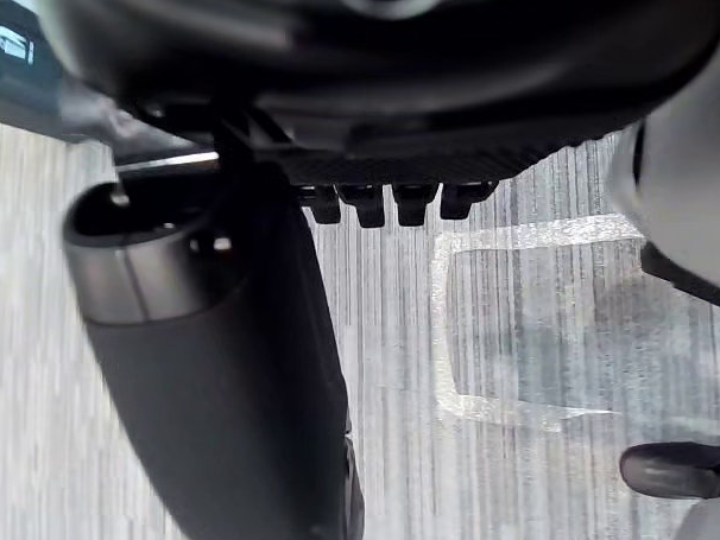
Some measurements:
The z-distance from the camera to the surface at <569, 393> is 512mm.
The depth of the surface at <585, 242> is 514mm.
The vector from the surface at <718, 474> to the surface at <504, 318> has a length of 315mm.
